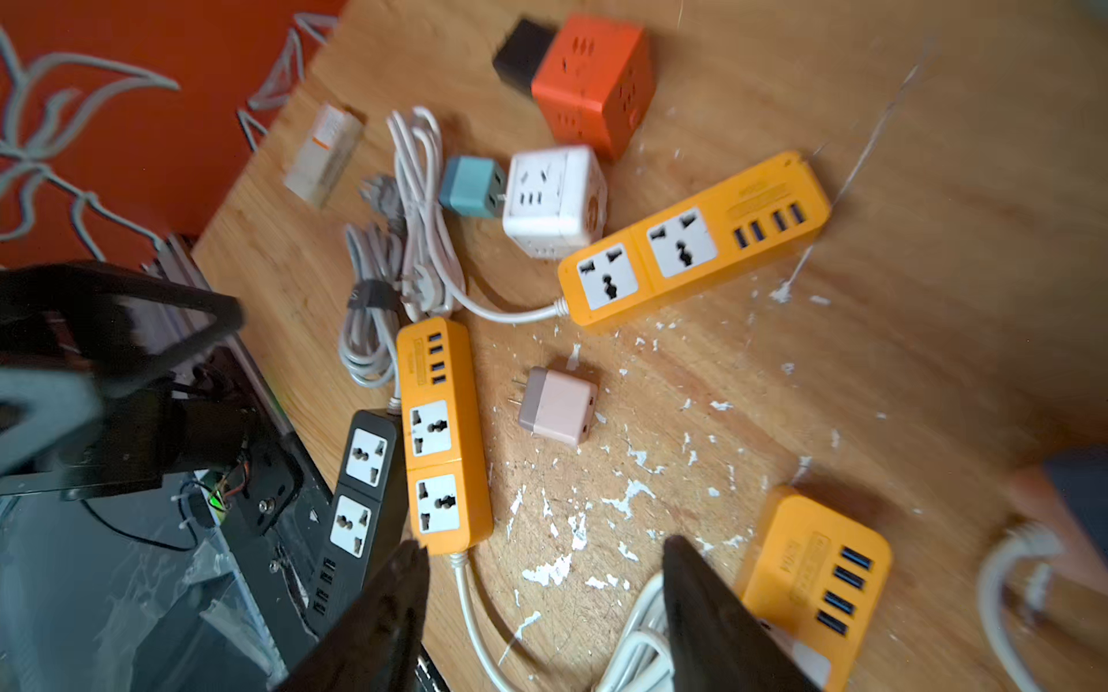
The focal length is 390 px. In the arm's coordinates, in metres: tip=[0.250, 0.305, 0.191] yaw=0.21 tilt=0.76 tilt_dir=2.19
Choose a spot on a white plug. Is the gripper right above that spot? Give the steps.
White plug: at (556, 205)
Spot straight below the gripper: (640, 481)
Error right in the image ~ -0.037 m
Error up in the image ~ 0.161 m
Image right, in the arm's axes = (cos(yaw), sin(yaw)) = (cos(0.21), sin(0.21)) = (0.978, 0.208)
Image up, in the arm's axes = (-sin(yaw), cos(yaw)) = (-0.208, 0.978)
Move = error right * image right + error up * image up = -0.037 * (0.978, 0.208) + 0.161 * (-0.208, 0.978) = (-0.070, 0.150) m
Goal = tip + move = (0.250, 0.305) + (-0.070, 0.150) = (0.180, 0.455) m
Distance to move = sqrt((-0.070)**2 + 0.150**2) = 0.166 m
Lined up (within 0.02 m)? 0.166 >= 0.02, so no
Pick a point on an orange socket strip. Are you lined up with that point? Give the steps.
Orange socket strip: at (444, 450)
Spot straight below the gripper: (640, 481)
Error right in the image ~ -0.131 m
Error up in the image ~ 0.017 m
Image right, in the arm's axes = (cos(yaw), sin(yaw)) = (cos(0.21), sin(0.21)) = (0.978, 0.208)
Image up, in the arm's axes = (-sin(yaw), cos(yaw)) = (-0.208, 0.978)
Move = error right * image right + error up * image up = -0.131 * (0.978, 0.208) + 0.017 * (-0.208, 0.978) = (-0.132, -0.011) m
Goal = tip + move = (0.250, 0.305) + (-0.132, -0.011) = (0.118, 0.294) m
Distance to move = sqrt((-0.132)**2 + (-0.011)**2) = 0.132 m
Lined up (within 0.02 m)? 0.132 >= 0.02, so no
